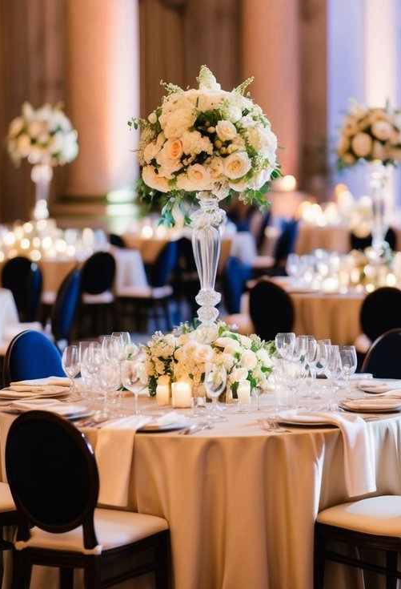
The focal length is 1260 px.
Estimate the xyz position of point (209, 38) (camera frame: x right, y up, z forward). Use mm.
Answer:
(109, 3189, 15676)

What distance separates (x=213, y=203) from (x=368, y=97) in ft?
37.8

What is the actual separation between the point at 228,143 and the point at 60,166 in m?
9.25

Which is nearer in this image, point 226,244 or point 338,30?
point 226,244

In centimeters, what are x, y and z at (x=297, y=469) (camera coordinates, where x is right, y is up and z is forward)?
(31, -56, 409)

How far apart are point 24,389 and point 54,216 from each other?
847cm

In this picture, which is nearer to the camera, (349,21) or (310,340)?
(310,340)

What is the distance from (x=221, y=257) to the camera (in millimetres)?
12002

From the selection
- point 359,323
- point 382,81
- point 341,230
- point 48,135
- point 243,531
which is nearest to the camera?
point 243,531

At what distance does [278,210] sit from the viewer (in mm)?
14548

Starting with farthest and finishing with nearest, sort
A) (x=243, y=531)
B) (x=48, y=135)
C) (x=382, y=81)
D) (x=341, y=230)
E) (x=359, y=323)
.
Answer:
(x=382, y=81) → (x=341, y=230) → (x=48, y=135) → (x=359, y=323) → (x=243, y=531)

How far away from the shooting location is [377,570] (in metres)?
4.08

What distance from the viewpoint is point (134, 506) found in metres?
4.22

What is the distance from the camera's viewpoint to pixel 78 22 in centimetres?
1254

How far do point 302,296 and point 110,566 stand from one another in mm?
3906

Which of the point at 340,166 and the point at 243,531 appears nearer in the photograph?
the point at 243,531

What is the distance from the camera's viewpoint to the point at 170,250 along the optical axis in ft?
35.2

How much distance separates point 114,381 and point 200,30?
39.0 ft

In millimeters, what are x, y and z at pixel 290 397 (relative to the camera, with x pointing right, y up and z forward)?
(315, -362, 4449)

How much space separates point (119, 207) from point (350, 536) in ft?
29.2

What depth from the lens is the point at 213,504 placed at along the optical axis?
4.14 m

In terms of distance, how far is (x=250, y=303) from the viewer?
7819 millimetres

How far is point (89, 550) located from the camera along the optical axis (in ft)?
12.8
